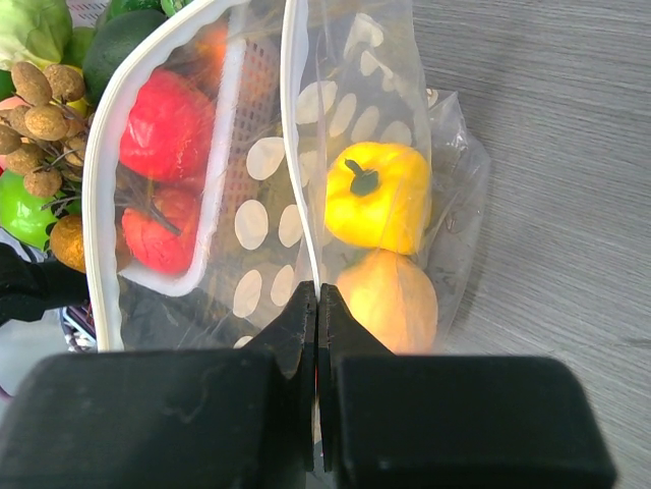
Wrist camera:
[request] depth of the spot at (345, 281)
Roughly is fine.
[reply] Around 183mm
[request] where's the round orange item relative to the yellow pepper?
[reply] It's right next to the yellow pepper, just below it in the image.
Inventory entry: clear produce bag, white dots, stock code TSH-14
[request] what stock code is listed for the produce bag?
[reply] The stock code listed is TSH-14.
[request] State how much farther from the camera the spot at (483, 242) is than the spot at (173, 199). Roughly is fine.
[reply] Around 119mm
[request] What is the depth value of the yellow pepper near (376, 197)? Roughly is fine.
[reply] Around 177mm
[request] How far does the point near (392, 300) lie from the point of view of this shot? Roughly is fine.
[reply] Around 181mm
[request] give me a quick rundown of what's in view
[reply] A black gripper is over a clear plastic bag with white dots and a white edge, lying on a grey wood-grain surface. A yellow pepper and a round orange item show through the plastic, with red produce in a white basket to the left. More produce, including something leafy and green and a bunch of brown round things on stems, is piled at the upper left.
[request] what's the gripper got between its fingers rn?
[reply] the white edge of the plastic bag
